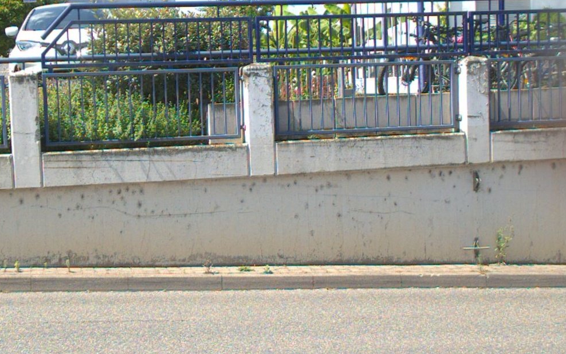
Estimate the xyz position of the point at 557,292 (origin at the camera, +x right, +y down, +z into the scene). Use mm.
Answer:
(2947, 1179, 10389)

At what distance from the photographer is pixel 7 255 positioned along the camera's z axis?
9.73 metres

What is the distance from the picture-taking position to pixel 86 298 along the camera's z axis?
9.04m

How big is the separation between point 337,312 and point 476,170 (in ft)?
10.4

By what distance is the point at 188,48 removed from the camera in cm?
1053

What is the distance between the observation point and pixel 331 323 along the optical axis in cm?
816

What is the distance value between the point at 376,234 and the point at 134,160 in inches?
114

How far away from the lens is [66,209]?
32.2ft

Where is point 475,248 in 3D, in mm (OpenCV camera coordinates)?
(2219, 781, 11025)

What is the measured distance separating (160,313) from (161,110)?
9.47ft

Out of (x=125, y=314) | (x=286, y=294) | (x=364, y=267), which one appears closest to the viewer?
(x=125, y=314)

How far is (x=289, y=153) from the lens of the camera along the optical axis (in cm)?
1031

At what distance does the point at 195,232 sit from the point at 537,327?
376 centimetres

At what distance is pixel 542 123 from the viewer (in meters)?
11.4

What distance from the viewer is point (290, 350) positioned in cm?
701

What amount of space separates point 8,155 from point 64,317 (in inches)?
91.4

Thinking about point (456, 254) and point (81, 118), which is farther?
point (456, 254)

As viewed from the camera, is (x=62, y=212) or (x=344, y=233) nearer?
(x=62, y=212)

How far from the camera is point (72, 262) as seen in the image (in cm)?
980

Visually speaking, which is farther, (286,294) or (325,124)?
(325,124)

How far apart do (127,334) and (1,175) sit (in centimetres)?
294

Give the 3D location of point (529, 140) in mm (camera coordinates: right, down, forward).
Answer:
(2848, -410, 11076)

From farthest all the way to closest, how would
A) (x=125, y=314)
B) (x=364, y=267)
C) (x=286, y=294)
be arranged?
(x=364, y=267) > (x=286, y=294) > (x=125, y=314)
